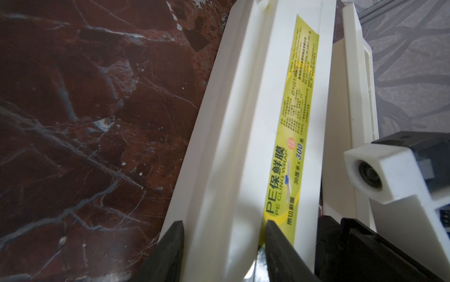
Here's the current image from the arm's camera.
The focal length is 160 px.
fingertip-to-yellow-green label at <292, 122> distance (inches) ... 3.2
